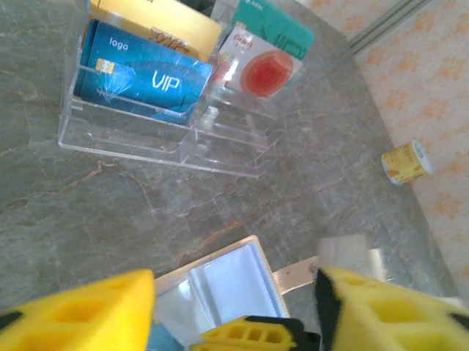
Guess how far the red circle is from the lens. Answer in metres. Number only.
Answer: 0.270
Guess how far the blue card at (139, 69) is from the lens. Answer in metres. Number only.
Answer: 0.203
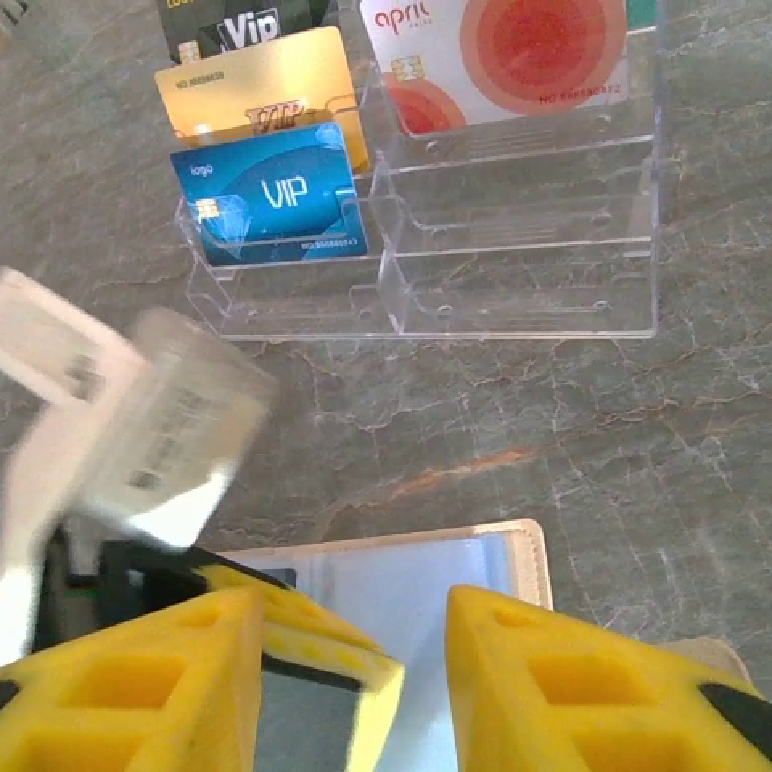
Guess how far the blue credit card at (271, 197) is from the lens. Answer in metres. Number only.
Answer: 0.266
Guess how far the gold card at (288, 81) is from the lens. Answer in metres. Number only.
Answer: 0.244
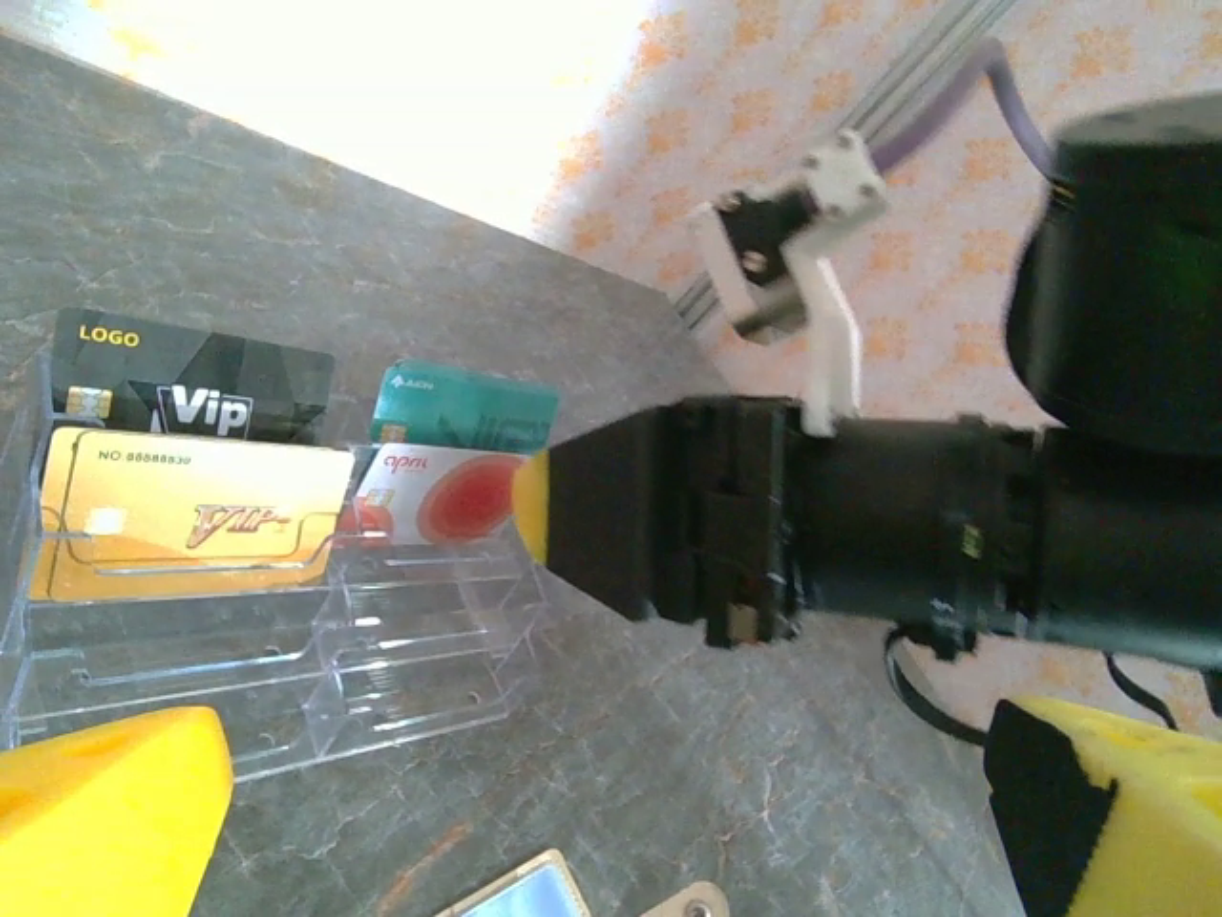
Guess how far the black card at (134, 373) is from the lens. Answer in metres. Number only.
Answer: 0.227
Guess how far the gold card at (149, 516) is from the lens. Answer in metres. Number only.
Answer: 0.230
